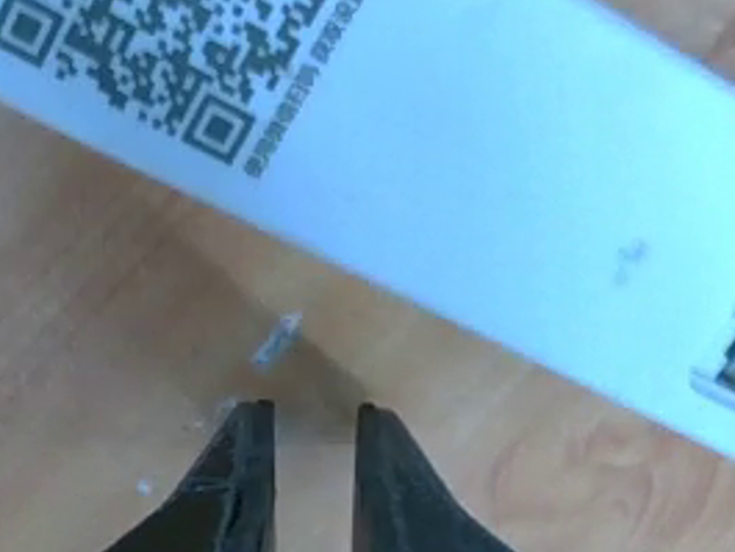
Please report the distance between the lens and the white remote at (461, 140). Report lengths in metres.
0.118
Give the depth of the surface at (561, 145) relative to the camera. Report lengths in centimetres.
11.9
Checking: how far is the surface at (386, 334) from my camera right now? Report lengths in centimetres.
14.9
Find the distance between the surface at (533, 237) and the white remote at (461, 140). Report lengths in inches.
0.5
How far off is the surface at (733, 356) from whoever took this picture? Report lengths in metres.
0.134
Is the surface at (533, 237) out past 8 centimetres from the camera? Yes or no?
Yes
